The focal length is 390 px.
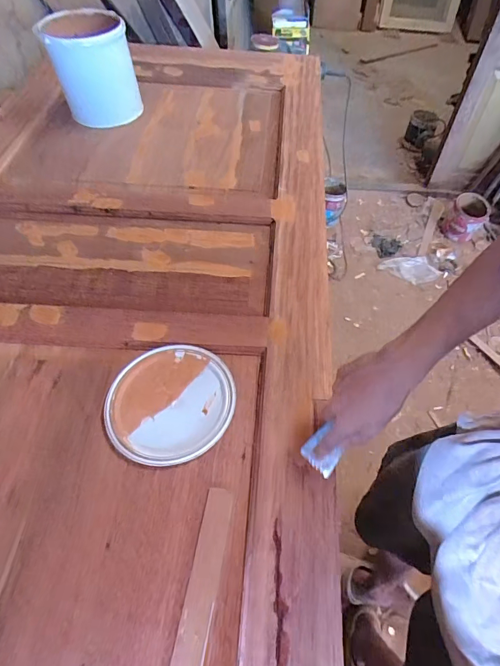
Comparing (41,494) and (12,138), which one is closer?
(41,494)

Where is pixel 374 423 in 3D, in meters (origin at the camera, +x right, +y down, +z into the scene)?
(0.146, 0.104, 0.444)

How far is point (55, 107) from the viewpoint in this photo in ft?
3.143

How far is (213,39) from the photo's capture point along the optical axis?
1570 millimetres

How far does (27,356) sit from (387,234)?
1.883 m

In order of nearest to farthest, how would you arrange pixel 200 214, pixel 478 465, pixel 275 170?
1. pixel 478 465
2. pixel 200 214
3. pixel 275 170

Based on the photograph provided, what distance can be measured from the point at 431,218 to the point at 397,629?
6.312 ft

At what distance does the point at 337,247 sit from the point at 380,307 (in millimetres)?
440

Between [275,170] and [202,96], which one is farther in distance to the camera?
[202,96]

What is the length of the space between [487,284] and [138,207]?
673 millimetres

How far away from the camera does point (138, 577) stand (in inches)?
18.17

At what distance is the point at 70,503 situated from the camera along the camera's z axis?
20.14 inches

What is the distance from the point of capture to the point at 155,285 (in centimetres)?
69.9

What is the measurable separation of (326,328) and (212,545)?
0.340 m

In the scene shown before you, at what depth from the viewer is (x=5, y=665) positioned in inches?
16.68

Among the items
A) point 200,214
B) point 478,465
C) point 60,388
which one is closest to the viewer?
point 478,465

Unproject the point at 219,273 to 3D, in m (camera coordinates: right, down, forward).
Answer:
(-0.052, -0.110, 0.709)

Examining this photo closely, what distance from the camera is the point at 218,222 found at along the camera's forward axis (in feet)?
2.572

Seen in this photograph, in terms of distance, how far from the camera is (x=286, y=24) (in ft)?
4.488

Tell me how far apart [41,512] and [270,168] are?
2.527 ft

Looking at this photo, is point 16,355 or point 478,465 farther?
point 16,355

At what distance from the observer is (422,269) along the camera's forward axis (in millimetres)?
1893

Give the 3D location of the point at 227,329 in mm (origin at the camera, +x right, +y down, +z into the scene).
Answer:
(-33, -6, 631)
